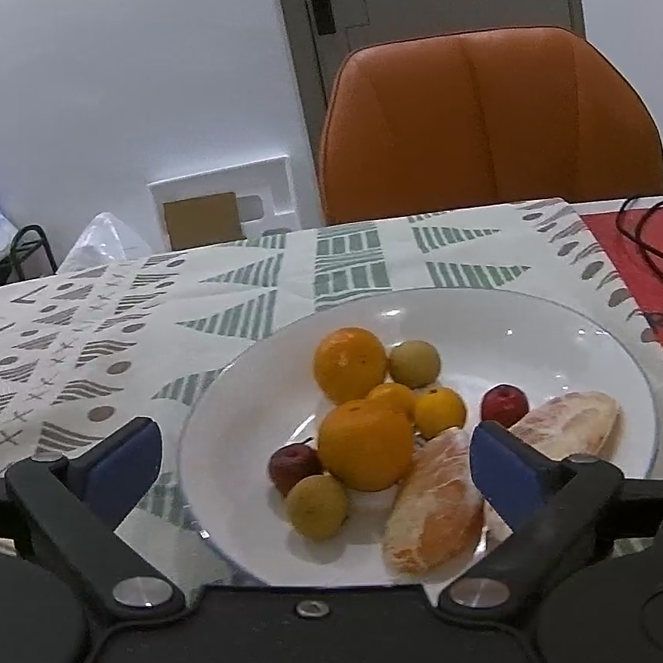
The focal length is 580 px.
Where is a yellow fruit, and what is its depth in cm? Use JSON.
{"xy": [366, 442], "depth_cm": 23.4}
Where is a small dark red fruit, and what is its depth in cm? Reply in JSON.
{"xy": [289, 463], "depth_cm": 24.7}
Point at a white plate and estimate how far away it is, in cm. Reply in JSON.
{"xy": [537, 345], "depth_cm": 28.1}
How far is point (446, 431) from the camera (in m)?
0.246
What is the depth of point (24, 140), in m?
1.796
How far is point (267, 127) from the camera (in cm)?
173.0
